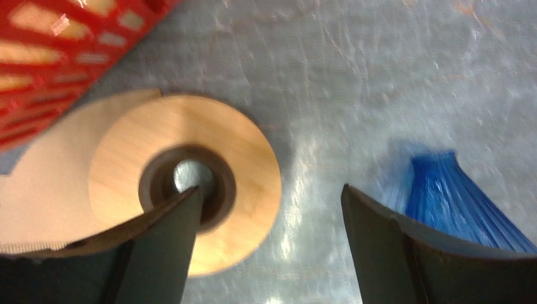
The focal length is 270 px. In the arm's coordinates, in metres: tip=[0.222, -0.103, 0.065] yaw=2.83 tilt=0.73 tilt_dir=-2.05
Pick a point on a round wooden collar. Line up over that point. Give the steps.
Round wooden collar: at (178, 121)
Where the gripper would land: (262, 173)
Offset right in the image ≈ -0.052 m
Offset up in the image ≈ 0.035 m
Image right, in the arm's axes = (cos(yaw), sin(yaw)) = (cos(2.83), sin(2.83)) = (-0.952, 0.307)
Image up, in the arm's axes = (-sin(yaw), cos(yaw)) = (-0.307, -0.952)
Move = offset right × image right + offset up × image up = -0.052 × (-0.952, 0.307) + 0.035 × (-0.307, -0.952) = (0.039, -0.049) m
Target = tip + move = (0.222, -0.103) + (0.039, -0.049) = (0.261, -0.152) m
Length of the move = √(0.039² + (-0.049)²) = 0.063 m
Lined up before moving (within 0.02 m)? 0.063 ≥ 0.02, so no
